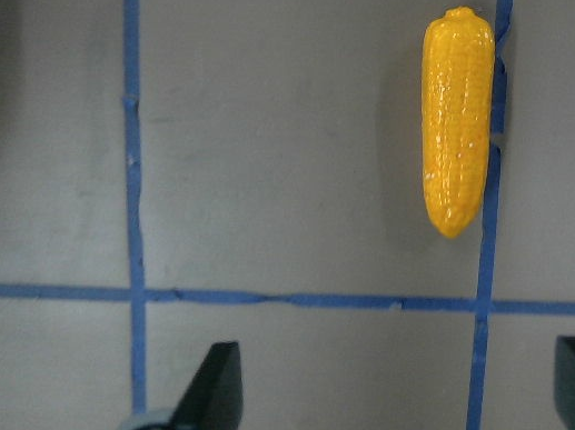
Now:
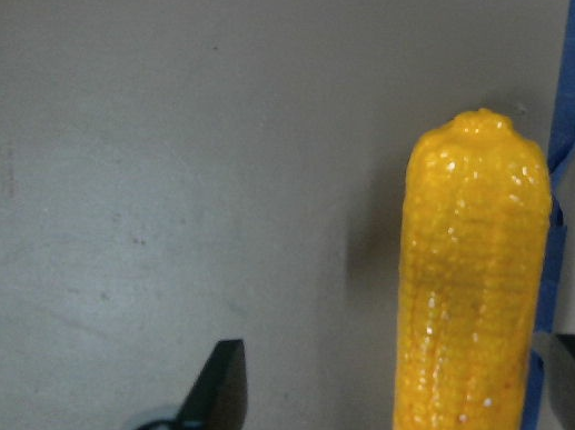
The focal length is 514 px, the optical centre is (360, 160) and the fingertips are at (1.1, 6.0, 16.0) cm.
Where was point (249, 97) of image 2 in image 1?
[335, 13]
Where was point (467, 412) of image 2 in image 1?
[461, 152]
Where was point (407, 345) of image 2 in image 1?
[429, 124]
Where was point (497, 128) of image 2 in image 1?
[467, 12]
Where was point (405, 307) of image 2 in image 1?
[427, 104]
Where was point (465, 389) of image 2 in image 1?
[460, 140]
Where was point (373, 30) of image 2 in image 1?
out of view
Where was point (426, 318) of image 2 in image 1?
[438, 107]
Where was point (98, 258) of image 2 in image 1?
[256, 108]
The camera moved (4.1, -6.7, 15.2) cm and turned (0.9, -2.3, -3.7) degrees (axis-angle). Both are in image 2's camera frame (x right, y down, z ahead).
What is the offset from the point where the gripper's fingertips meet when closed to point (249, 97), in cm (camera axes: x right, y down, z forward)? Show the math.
Match in image 1: (335, 13)
Lens distortion: small
With the camera's turn undone = (335, 13) rotated by (-0.9, 2.3, 3.7) degrees = (365, 21)
Shift in x = 365 - 249 = 116 px
Pixels from centre = 365 - 360 = 5 px
Depth = (focal length · move right - pixels from centre · move ahead) / shift = (514 · 4.1 - 5 · 15.2) / 116 = (2107.4 - 76) / 116 = 2031.4 / 116 = 17.5 cm
Right of the camera = (x - centre x) · depth / focal length = (249 - 360) · 17.5 / 514 = -3.8 cm
Down from the camera = (y - centre y) · depth / focal length = (97 - 160) · 17.5 / 514 = -2.1 cm
Offset = (right, down, depth) - fingertips = (-3.8, -2.1, 17.5) - (1.1, 6.0, 16.0) = (-4.9, -8.1, 1.5) cm
Between the fingers? no
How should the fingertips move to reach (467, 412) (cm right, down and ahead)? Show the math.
Match in image 1: (461, 152)
Lens distortion: small
With the camera's turn undone = (461, 152) rotated by (-0.9, 2.3, 3.7) degrees = (483, 167)
Shift in y = 167 - 412 = -245 px
Pixels from centre = 167 - 160 = 7 px
Depth = (focal length · move down - pixels from centre · move ahead) / shift = (514 · (-6.7) - 7 · 15.2) / (-245) = (-3443.8 - 106.4) / (-245) = -3550.2 / (-245) = 14.5 cm
Right of the camera = (x - centre x) · depth / focal length = (467 - 360) · 14.5 / 514 = 3.0 cm
Down from the camera = (y - centre y) · depth / focal length = (412 - 160) · 14.5 / 514 = 7.1 cm
Offset = (right, down, depth) - fingertips = (3.0, 7.1, 14.5) - (1.1, 6.0, 16.0) = (1.9, 1.1, -1.5) cm
Between the fingers? maybe
